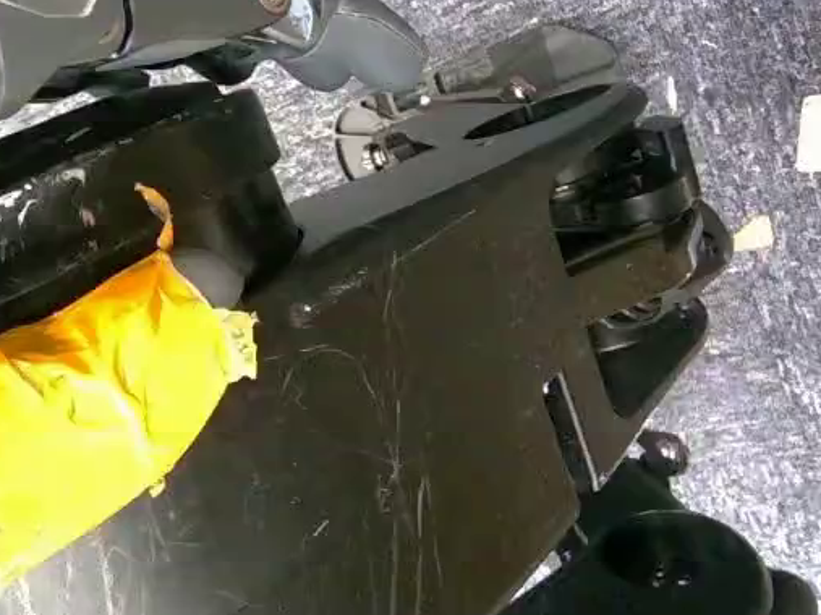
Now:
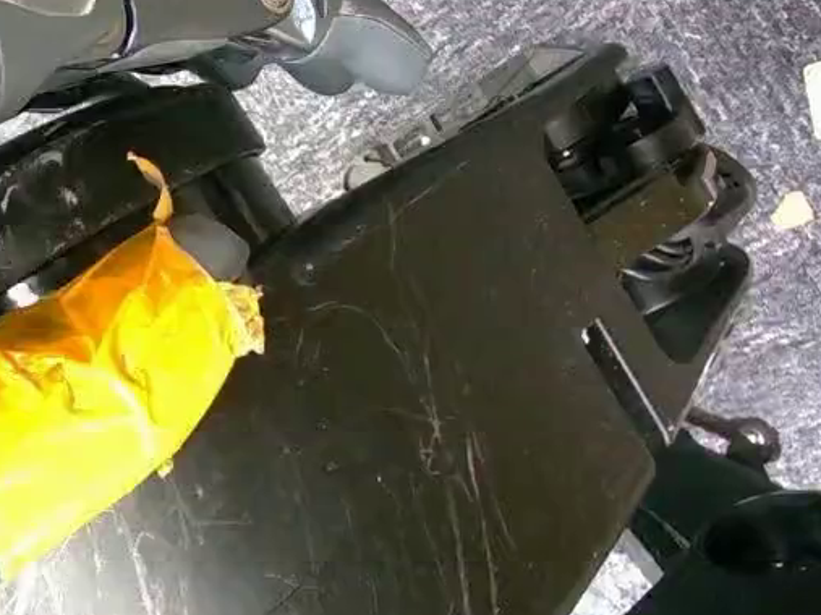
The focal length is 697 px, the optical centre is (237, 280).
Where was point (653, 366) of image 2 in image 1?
[599, 418]
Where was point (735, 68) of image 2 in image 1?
[741, 84]
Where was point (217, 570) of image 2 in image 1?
[178, 586]
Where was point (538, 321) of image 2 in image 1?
[506, 372]
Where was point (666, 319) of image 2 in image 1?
[621, 362]
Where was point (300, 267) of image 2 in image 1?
[297, 308]
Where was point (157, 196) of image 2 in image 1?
[161, 227]
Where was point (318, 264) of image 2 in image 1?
[315, 306]
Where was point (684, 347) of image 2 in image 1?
[630, 401]
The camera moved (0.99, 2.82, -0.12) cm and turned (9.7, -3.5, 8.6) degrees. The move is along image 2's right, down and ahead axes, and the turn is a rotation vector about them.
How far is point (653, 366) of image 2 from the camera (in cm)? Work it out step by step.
Match in image 1: (599, 418)
Lens distortion: small
With the camera's turn undone = (599, 418) rotated by (-9.7, 3.5, -8.6) degrees = (700, 488)
Disparity in y = 488 − 366 = 122 px
Pixels from centre = 488 − 280 = 208 px
Depth = (focal length × move down − pixels from centre × move ahead) / disparity = (697 × 2.82 − 208 × (-0.12)) / 122 = (1965.54 − (-24.96)) / 122 = 1990.5 / 122 = 16.3 cm
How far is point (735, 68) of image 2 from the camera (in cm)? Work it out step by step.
Match in image 1: (741, 84)
Lens distortion: too large to triangulate
Depth ≈ 33.4 cm
